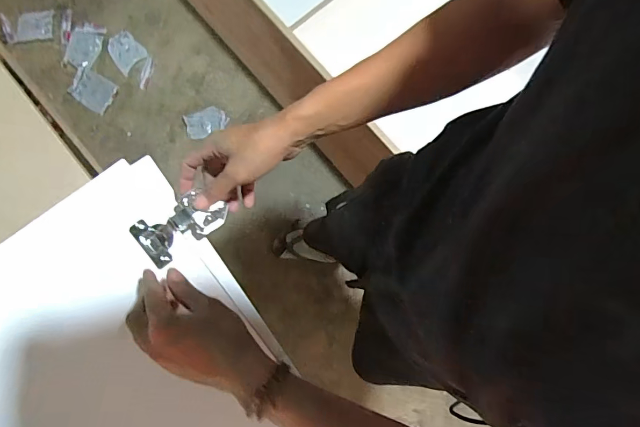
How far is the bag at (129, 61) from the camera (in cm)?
149.8
